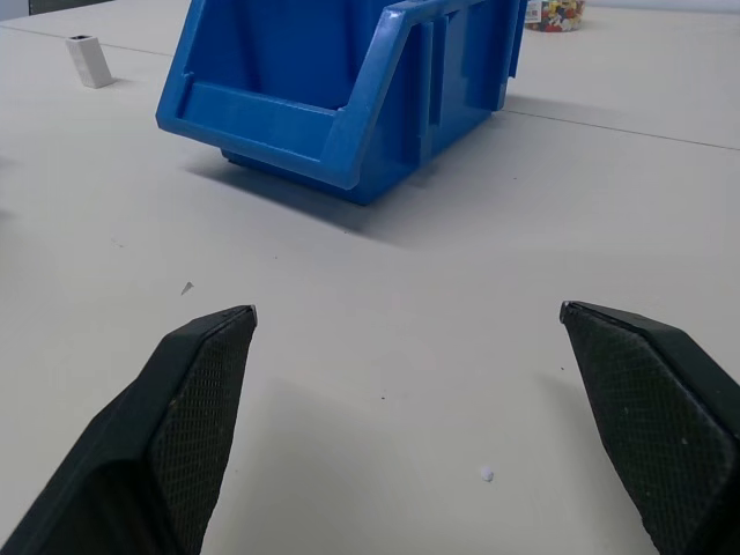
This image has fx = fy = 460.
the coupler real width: 0.023 m.
